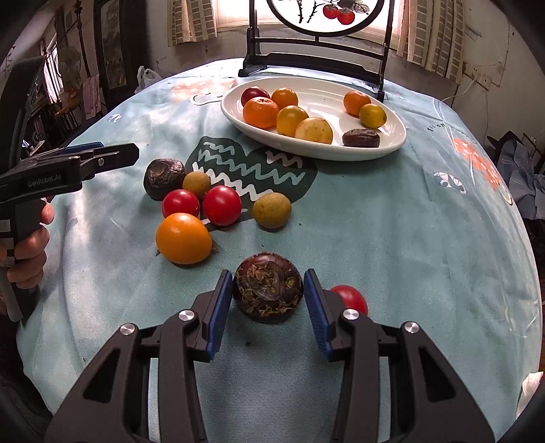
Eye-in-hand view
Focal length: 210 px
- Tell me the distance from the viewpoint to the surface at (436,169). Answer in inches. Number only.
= 8
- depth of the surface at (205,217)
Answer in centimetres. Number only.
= 17
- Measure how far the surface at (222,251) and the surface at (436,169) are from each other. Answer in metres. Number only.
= 0.26
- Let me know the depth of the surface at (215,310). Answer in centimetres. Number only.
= 8
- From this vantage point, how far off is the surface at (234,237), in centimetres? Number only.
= 16
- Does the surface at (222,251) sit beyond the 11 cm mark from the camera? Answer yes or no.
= yes
